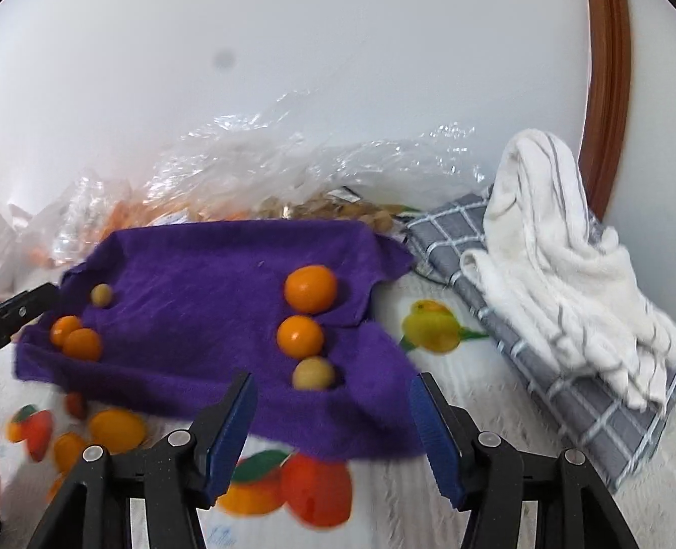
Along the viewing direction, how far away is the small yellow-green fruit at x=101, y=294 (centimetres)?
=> 25.6 centimetres
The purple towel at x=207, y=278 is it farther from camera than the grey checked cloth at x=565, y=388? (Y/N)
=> Y
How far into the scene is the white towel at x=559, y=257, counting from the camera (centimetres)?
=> 19.3 centimetres
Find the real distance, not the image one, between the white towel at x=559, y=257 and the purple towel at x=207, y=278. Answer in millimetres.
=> 321 millimetres
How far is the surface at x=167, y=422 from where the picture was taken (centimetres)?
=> 17.6 centimetres
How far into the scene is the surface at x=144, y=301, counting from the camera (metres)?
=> 0.270 metres
